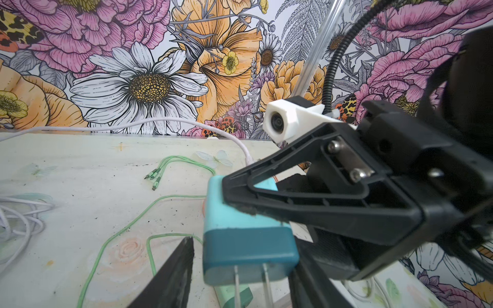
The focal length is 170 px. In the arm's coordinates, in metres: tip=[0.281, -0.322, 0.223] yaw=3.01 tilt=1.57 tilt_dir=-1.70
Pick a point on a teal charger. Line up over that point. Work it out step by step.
Teal charger: pixel (247, 241)
Where the gripper would land: (239, 248)
Error right in the picture ≈ -0.003 m
Error up in the picture ≈ -0.010 m (measured in the arm's xy plane; from this camera angle, the point appears above the landing spot)
Picture right, in the arm's axes = (cos(yaw), sin(yaw)) = (cos(3.01), sin(3.01)) = (-0.991, 0.131)
Picture up, in the arm's axes = (-sin(yaw), cos(yaw)) = (-0.131, -0.991)
Move = error right * picture right + error up * picture up = -0.003 * (-0.991, 0.131) + (-0.010) * (-0.131, -0.991) = (0.004, 0.010) m
Target = tip + move = (0.281, -0.322) + (0.004, 0.010) = (0.285, -0.312) m
Distance to move = sqrt(0.004^2 + 0.010^2) = 0.011 m
Lined up before moving (within 0.02 m)? 0.011 < 0.02, so yes
